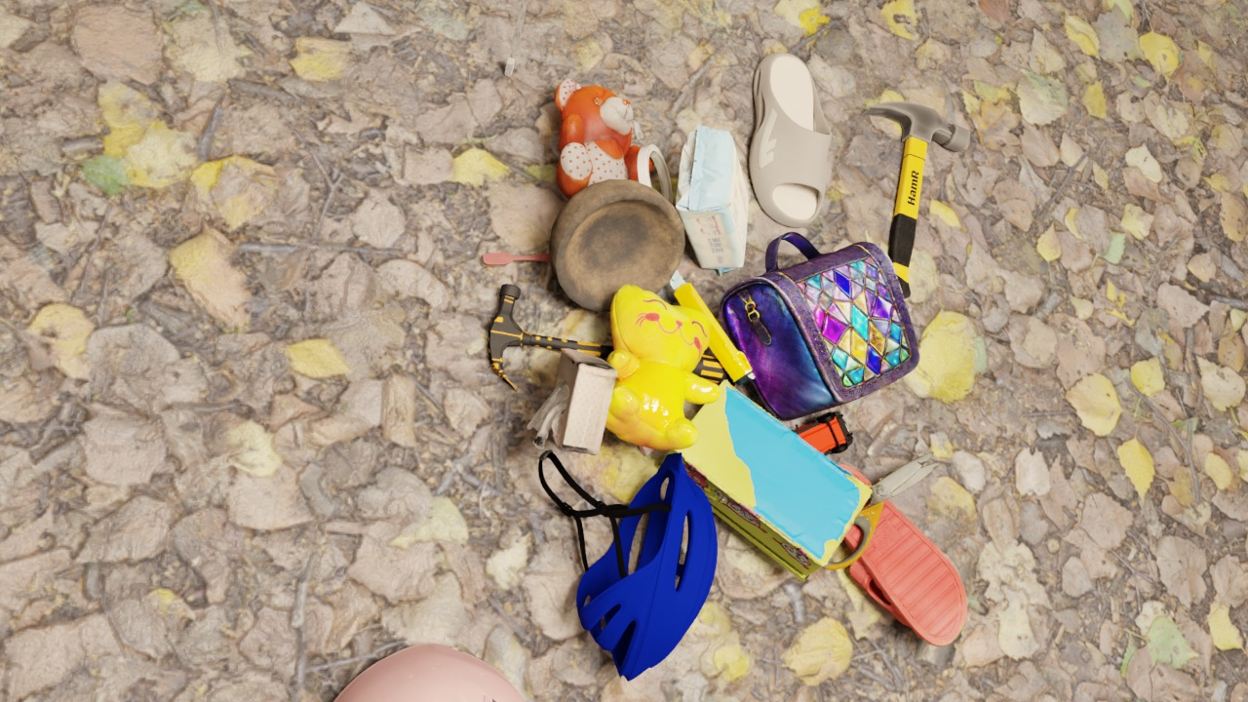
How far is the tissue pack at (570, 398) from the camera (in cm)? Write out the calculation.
Edges: (587, 353), (560, 449)
Physical span ~ 10.7 cm
Apparent span = sqrt((587 - 560)**2 + (449 - 353)**2) = 100 px
Focal length ~ 890 px
Distance from the camera = focal length * physical span / apparent span = 890 * 10.7 / 100 = 95.2 cm
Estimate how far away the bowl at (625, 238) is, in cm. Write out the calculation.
Edges: (549, 245), (686, 245)
Physical span ~ 16.2 cm
Apparent span = 686 - 549 = 137 px
Distance from the camera = focal length * physical span / apparent span = 890 * 16.2 / 137 = 105.2 cm
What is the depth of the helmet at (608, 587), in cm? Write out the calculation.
Edges: (554, 455), (617, 671)
Physical span ~ 24.1 cm
Apparent span = sqrt((617 - 554)**2 + (671 - 455)**2) = 225 px
Distance from the camera = focal length * physical span / apparent span = 890 * 24.1 / 225 = 95.3 cm
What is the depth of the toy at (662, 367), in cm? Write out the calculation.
Edges: (654, 293), (654, 450)
Physical span ~ 17.8 cm
Apparent span = 450 - 293 = 157 px
Distance from the camera = focal length * physical span / apparent span = 890 * 17.8 / 157 = 100.9 cm
